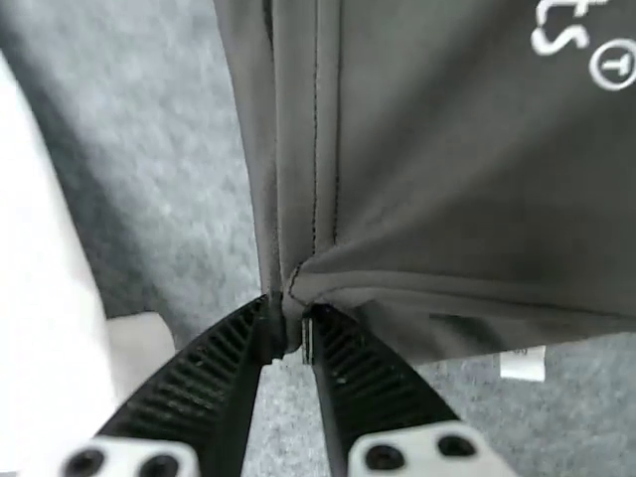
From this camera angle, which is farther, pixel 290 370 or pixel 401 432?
pixel 290 370

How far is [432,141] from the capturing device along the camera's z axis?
0.431ft

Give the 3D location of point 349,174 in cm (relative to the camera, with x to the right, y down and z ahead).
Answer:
(1.3, -1.7, 13.4)

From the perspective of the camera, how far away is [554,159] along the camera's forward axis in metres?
0.13

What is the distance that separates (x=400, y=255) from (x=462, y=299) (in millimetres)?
24

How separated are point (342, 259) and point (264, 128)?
1.81 inches

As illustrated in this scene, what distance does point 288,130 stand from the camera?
0.421 feet

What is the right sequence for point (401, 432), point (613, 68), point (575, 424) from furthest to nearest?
1. point (575, 424)
2. point (613, 68)
3. point (401, 432)

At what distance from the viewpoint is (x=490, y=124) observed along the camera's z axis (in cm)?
12.9

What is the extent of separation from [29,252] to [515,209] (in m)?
0.14

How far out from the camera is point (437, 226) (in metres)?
0.14

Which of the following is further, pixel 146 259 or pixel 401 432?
pixel 146 259

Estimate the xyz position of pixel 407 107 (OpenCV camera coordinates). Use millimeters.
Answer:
(28, -35, 127)

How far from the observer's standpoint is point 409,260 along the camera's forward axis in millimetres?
141

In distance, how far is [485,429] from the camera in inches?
6.78

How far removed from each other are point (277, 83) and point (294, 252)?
4.9 centimetres

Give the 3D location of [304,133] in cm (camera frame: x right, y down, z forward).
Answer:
(-0.1, -2.8, 12.9)

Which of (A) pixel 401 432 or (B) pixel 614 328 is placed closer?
(A) pixel 401 432

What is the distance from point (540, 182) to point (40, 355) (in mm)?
150

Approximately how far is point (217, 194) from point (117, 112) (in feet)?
0.12

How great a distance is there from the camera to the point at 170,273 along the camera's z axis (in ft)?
0.49

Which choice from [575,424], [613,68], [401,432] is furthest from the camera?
[575,424]

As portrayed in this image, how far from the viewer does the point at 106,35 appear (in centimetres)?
12.6
